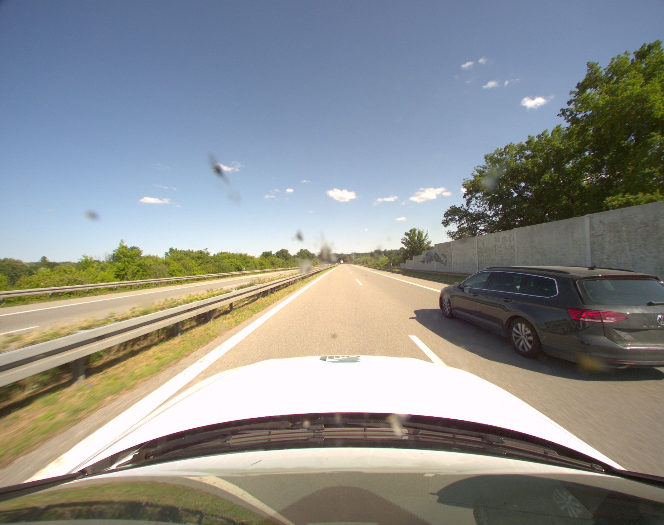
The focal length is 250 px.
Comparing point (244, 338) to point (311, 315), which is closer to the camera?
point (244, 338)

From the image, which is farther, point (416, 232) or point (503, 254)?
point (416, 232)

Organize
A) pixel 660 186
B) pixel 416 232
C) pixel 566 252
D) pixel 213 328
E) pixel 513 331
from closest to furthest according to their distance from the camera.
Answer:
1. pixel 513 331
2. pixel 213 328
3. pixel 566 252
4. pixel 660 186
5. pixel 416 232

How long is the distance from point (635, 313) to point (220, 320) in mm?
7352

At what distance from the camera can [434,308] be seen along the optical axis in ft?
26.8

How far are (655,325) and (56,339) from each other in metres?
6.10

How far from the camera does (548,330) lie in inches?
135

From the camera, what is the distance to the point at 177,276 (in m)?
29.8

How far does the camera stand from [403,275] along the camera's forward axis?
2716 centimetres

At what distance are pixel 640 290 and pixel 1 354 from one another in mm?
6500

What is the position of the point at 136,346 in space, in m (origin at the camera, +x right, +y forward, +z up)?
(-3.80, 4.73, -1.60)

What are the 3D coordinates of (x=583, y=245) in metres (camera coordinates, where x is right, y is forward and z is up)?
(10.31, 10.37, 0.65)

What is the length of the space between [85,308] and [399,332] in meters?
13.6

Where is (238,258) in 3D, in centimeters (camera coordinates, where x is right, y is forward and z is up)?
(-1925, 4851, 48)

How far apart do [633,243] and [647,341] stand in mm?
9760

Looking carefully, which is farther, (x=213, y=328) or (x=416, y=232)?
(x=416, y=232)

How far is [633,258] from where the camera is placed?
28.5 ft

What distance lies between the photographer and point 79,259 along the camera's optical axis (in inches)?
936

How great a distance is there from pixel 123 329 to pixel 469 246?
2068 centimetres

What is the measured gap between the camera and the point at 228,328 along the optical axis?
232 inches

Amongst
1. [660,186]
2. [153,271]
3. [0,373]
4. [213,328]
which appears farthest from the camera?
[153,271]

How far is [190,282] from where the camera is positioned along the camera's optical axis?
26.0 meters

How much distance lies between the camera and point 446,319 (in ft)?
21.4
